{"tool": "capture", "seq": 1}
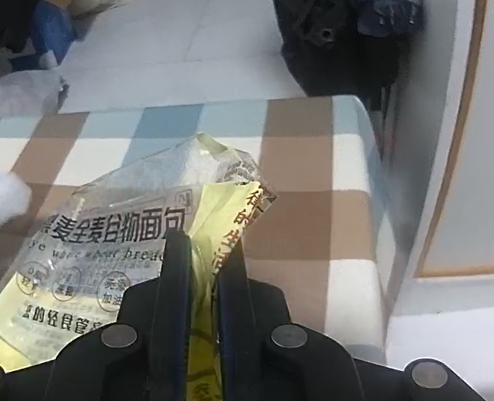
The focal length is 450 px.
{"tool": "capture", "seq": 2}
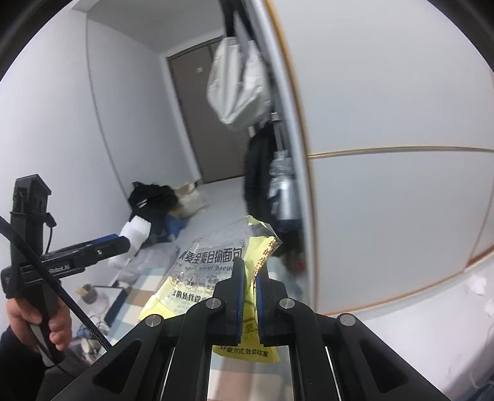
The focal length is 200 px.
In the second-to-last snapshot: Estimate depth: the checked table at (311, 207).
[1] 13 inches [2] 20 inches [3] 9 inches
1
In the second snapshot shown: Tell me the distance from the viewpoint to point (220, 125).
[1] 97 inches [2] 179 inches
1
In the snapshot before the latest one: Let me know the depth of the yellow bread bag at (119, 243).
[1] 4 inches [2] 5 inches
2
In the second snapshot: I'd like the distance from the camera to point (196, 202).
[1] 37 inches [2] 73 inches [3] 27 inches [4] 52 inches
2
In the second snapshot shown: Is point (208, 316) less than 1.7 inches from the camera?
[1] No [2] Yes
1
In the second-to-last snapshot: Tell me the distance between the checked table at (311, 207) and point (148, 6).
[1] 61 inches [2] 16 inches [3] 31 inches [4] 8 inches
1
